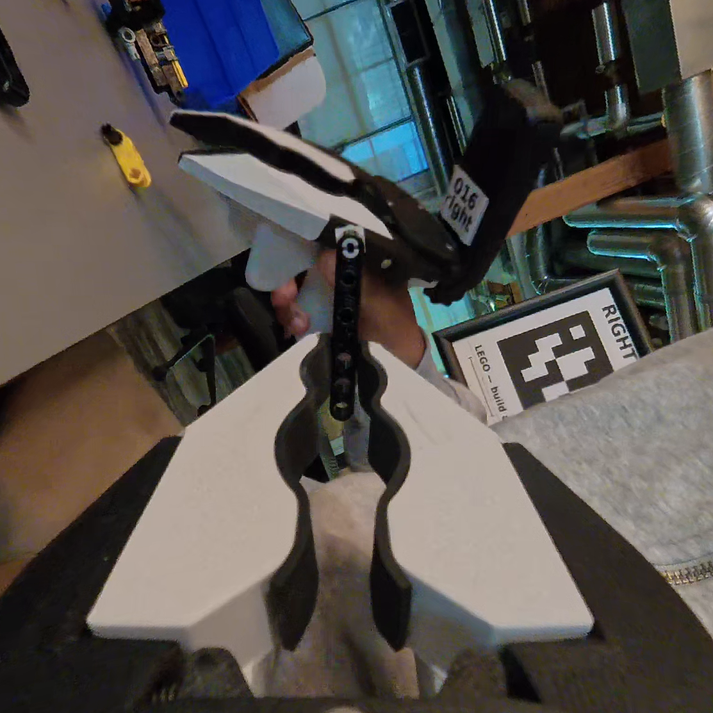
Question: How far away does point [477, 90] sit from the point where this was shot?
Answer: 5.17 m

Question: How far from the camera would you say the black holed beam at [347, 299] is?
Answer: 0.14 m

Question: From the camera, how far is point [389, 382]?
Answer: 0.11 m

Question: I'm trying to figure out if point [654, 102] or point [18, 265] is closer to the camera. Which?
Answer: Point [18, 265]

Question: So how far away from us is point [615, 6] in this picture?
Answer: 2.97 m

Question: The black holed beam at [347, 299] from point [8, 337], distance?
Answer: 0.08 m

